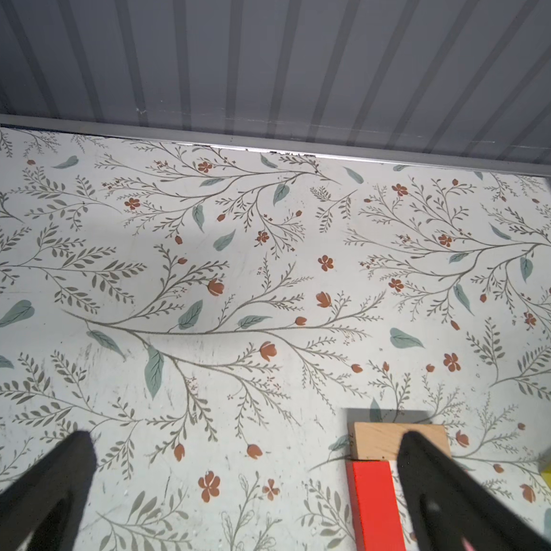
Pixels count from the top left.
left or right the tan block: Right
